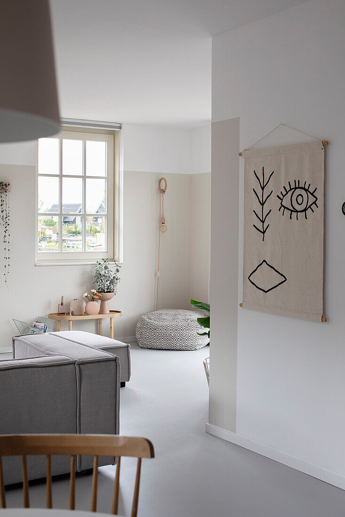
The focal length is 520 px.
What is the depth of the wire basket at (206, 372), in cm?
416.0
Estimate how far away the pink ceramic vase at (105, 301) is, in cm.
651.2
